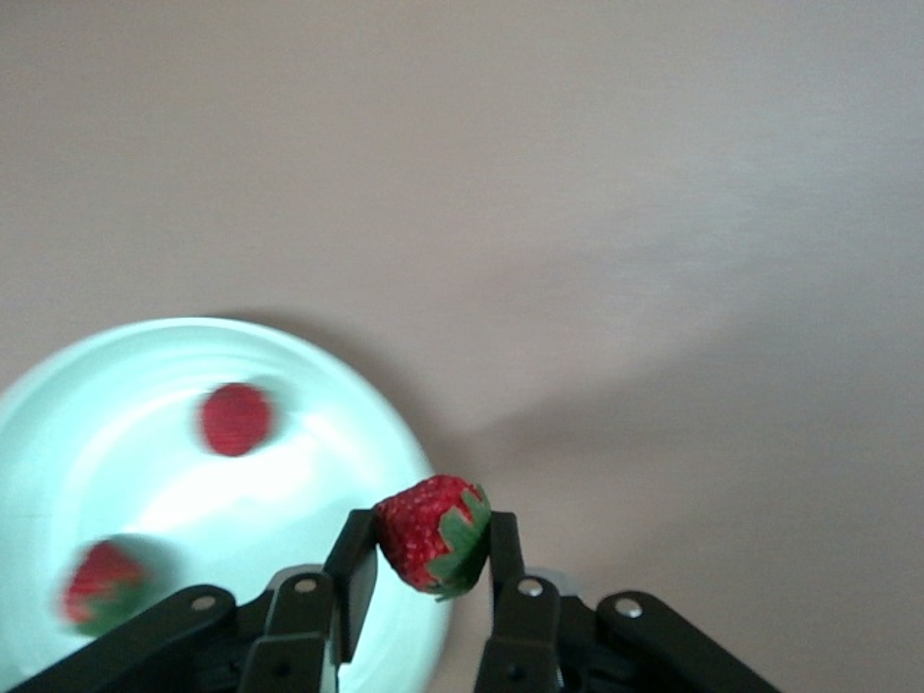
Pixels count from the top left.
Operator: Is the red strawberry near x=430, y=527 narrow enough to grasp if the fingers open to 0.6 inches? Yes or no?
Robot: no
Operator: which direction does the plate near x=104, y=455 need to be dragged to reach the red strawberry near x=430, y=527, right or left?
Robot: right
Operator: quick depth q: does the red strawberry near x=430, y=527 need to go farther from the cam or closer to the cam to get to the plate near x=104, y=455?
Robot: farther
